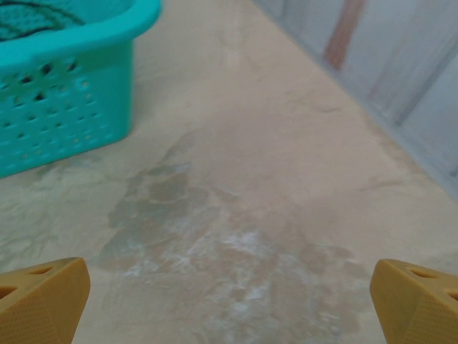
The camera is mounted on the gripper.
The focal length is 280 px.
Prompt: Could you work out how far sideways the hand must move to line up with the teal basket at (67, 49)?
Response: From here, 67mm left.

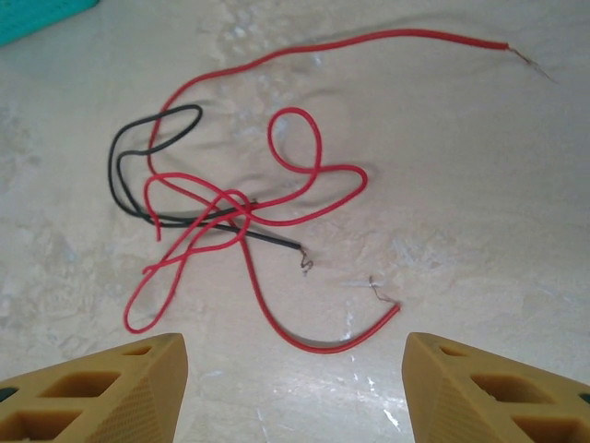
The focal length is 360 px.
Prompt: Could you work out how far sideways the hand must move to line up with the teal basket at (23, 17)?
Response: From here, 232mm left.

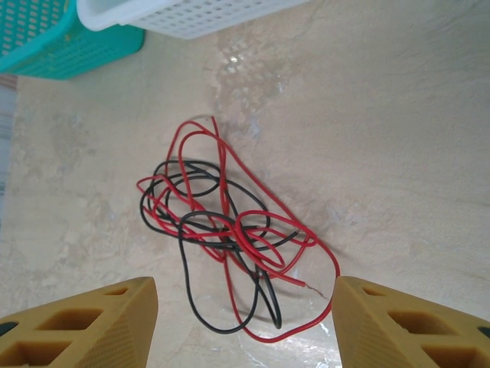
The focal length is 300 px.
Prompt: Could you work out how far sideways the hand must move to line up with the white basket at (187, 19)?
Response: From here, 53mm left.

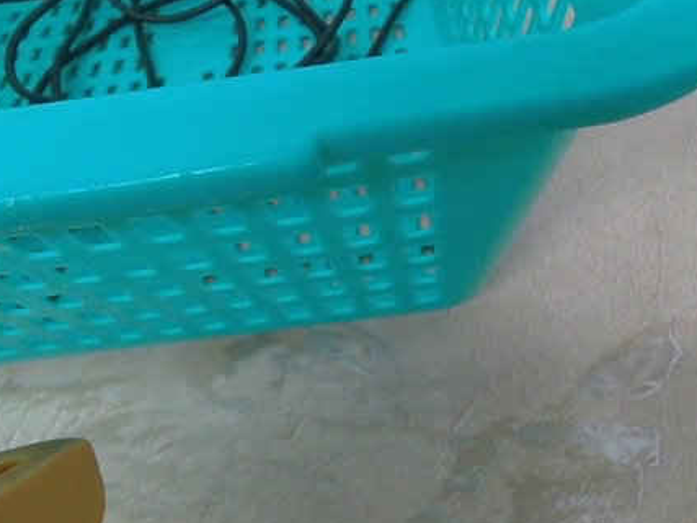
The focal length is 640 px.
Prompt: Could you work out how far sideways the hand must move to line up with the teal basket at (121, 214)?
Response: From here, 34mm left.

